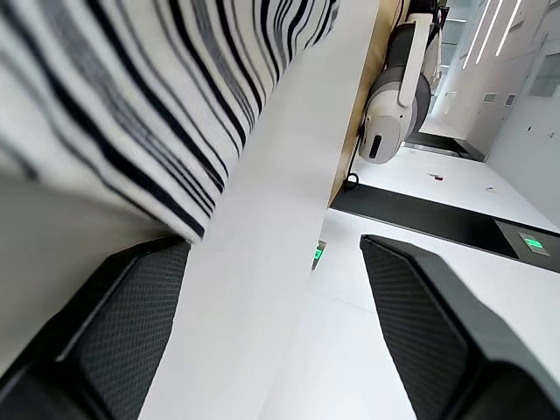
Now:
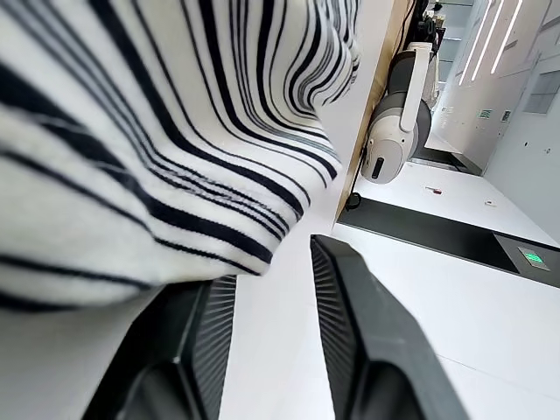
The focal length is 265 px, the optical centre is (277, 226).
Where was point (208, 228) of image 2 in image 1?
moved
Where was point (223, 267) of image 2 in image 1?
moved
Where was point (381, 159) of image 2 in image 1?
[378, 137]
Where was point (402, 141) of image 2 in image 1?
[400, 116]
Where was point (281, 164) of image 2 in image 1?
moved
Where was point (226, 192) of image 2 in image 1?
moved
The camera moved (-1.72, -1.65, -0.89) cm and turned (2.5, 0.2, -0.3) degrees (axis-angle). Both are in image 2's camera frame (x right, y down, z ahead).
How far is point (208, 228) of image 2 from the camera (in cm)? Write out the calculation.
Match in image 1: it moved, so can't triangulate
Estimated depth ≈ 6.7 cm
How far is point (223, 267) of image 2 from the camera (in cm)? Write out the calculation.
Match in image 1: it moved, so can't triangulate
Estimated depth ≈ 6.8 cm
